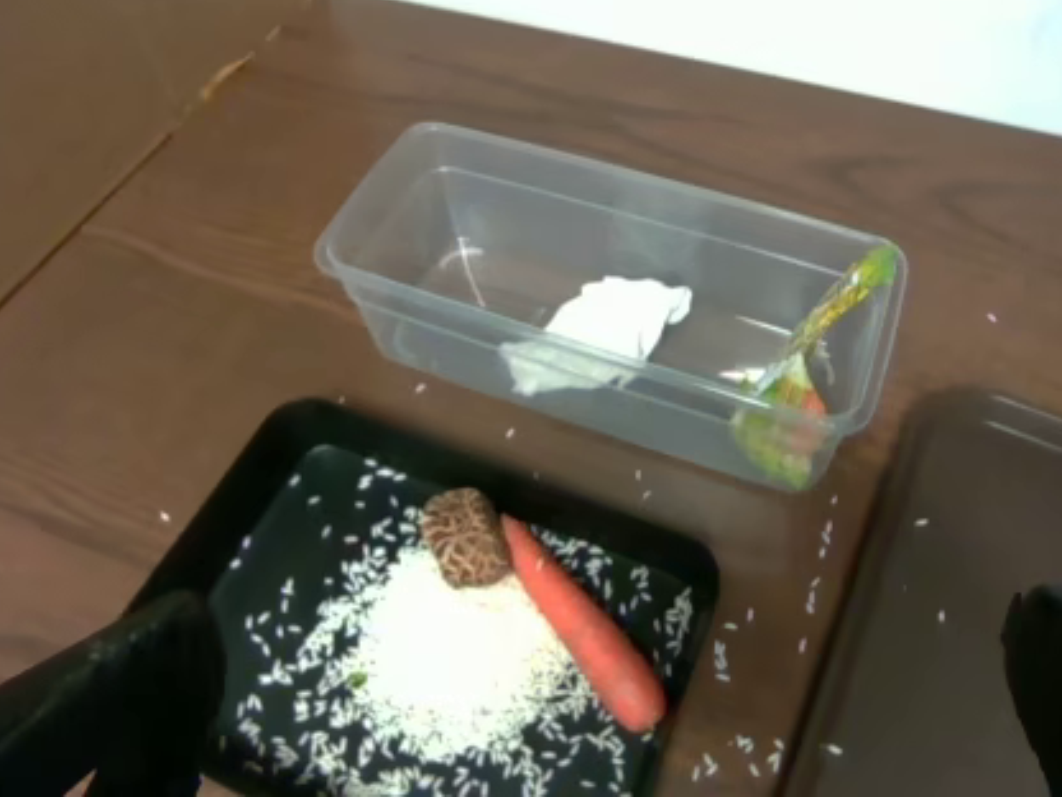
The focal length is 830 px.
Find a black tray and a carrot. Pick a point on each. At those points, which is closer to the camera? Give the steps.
Black tray: at (251, 545), depth ≈ 45.9 cm
Carrot: at (621, 678), depth ≈ 39.5 cm
Compare the depths: 39.5 < 45.9
Answer: carrot
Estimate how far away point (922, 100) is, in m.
0.68
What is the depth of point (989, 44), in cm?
62.7
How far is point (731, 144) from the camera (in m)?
0.66
